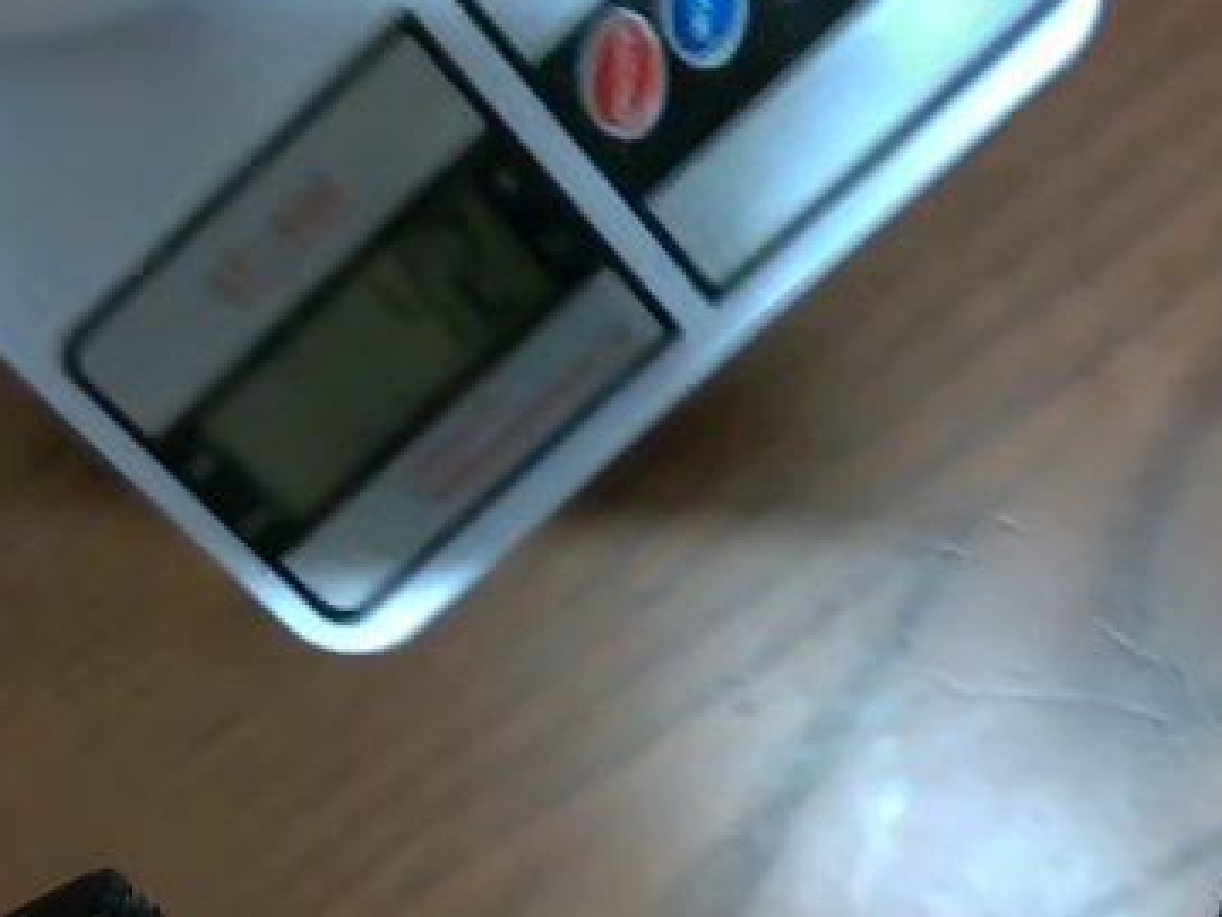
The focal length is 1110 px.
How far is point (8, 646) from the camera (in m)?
0.179
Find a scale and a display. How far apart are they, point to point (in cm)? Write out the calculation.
Scale: at (364, 219), depth ≈ 14.9 cm
Display: at (449, 290), depth ≈ 15.3 cm
Difference across the image ≈ 1.4 cm
Depth difference = 15.3 − 14.9 = 0.4 cm
Total distance = √(difference across the image² + depth difference²) = √(1.4² + 0.4²) = 1.5 cm
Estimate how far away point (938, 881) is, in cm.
19.2
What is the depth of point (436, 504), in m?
0.161
